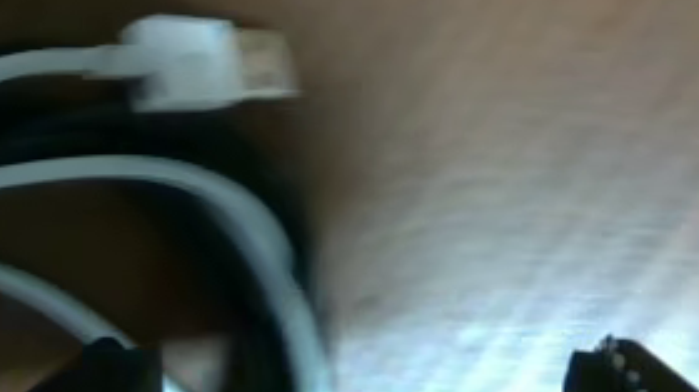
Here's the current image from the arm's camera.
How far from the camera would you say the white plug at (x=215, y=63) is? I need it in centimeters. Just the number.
13.3

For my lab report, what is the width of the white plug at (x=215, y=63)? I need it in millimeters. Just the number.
14

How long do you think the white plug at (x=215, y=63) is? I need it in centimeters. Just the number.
2.5

